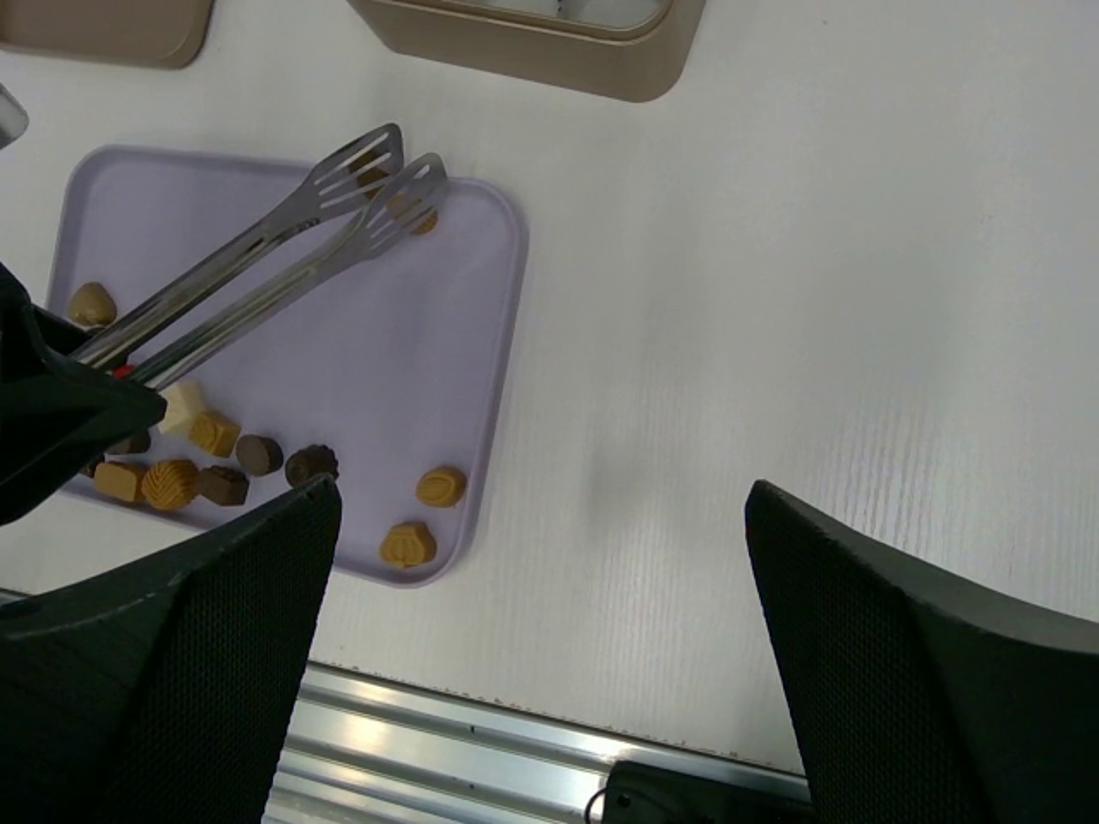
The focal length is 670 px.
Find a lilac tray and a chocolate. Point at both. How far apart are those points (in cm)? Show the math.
Lilac tray: at (383, 368), depth: about 37.2 cm
Chocolate: at (258, 454), depth: about 37.1 cm
Offset across the image: about 8.4 cm
Depth offset = 37.2 - 37.1 = 0.1 cm
Total distance = sqrt(offset across the image^2 + depth offset^2) = sqrt(8.4^2 + 0.1^2) = 8.4 cm
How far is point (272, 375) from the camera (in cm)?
39.0
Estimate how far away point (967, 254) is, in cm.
30.4
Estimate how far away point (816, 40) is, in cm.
32.5
